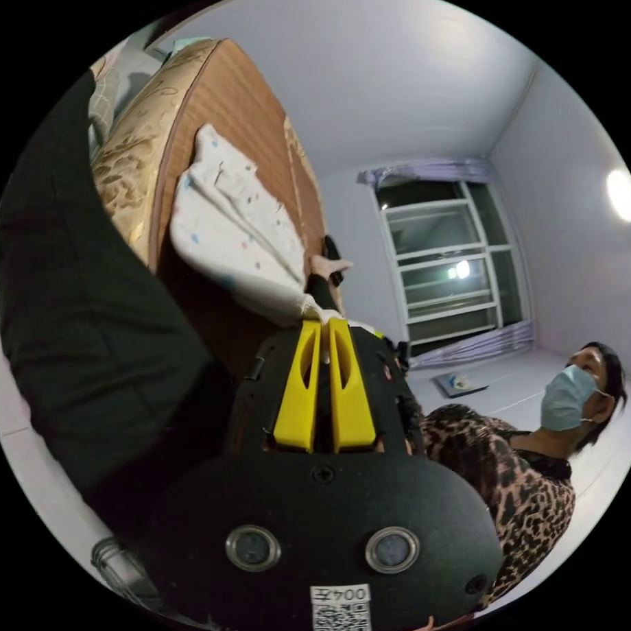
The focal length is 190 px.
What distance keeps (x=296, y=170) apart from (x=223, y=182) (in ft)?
3.868

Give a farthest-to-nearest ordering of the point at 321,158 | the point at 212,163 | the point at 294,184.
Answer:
the point at 321,158, the point at 294,184, the point at 212,163

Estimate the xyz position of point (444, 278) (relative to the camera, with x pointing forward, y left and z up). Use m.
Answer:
(2.700, -2.089, 0.617)

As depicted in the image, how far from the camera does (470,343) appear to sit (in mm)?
2400

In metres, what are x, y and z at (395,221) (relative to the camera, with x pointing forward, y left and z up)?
(2.843, -1.306, 1.561)

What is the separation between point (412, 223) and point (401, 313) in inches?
60.33

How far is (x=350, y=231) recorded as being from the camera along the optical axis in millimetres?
2907

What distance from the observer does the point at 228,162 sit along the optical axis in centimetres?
38.8

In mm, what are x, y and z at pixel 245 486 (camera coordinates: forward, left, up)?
(40, 21, -49)

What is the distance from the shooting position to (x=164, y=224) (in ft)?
0.822

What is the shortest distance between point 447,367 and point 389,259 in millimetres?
1914

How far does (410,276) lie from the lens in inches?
111.59

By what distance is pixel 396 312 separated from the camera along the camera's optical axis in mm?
2832

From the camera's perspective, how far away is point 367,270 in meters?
2.893

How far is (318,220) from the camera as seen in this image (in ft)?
5.606

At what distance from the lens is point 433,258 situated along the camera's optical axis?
2716mm

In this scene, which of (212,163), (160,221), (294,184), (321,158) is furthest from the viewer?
(321,158)

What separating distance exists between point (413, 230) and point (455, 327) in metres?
1.750

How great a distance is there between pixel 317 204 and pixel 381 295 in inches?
65.39

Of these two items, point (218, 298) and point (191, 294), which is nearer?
point (191, 294)

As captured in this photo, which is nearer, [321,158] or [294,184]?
[294,184]

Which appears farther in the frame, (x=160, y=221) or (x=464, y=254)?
(x=464, y=254)

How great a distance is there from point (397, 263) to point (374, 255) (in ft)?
1.271
